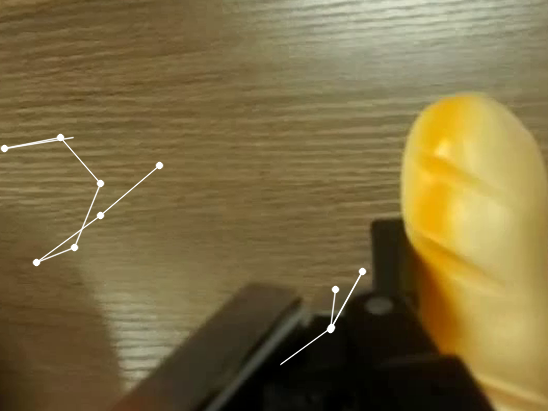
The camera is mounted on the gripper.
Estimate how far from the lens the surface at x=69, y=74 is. ~31.4 centimetres
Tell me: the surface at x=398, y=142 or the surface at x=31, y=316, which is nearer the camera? The surface at x=398, y=142
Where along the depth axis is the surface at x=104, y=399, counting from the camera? ~31.3 centimetres
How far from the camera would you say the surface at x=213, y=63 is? ~28.3 centimetres
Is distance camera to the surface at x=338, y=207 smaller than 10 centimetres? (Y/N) N
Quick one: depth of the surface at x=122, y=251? ~30.6 centimetres
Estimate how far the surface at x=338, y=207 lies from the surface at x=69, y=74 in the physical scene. ~12.7 centimetres
